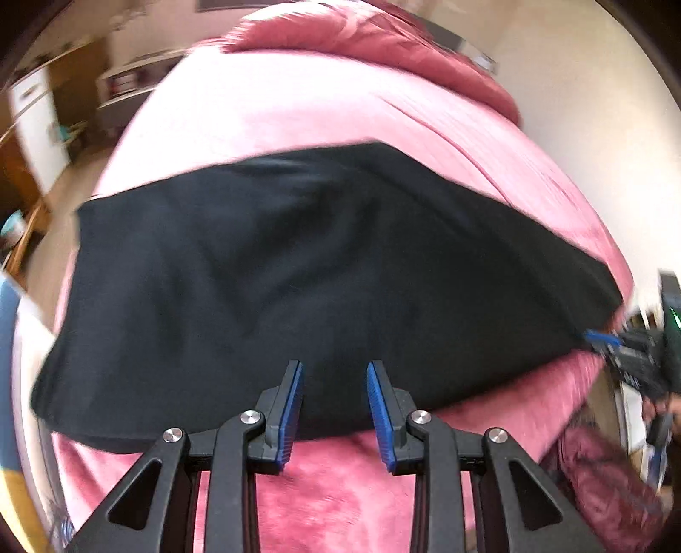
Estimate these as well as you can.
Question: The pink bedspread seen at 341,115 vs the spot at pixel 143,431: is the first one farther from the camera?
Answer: Yes

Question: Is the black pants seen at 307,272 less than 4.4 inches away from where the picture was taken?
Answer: No

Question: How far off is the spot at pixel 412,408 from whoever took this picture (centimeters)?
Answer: Roughly 8.2 centimeters.

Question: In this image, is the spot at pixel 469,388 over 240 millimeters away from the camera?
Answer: No

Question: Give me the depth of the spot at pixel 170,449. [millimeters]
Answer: 56 millimeters, roughly.

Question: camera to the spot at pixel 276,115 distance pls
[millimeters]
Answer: The spot at pixel 276,115 sits about 288 millimeters away.

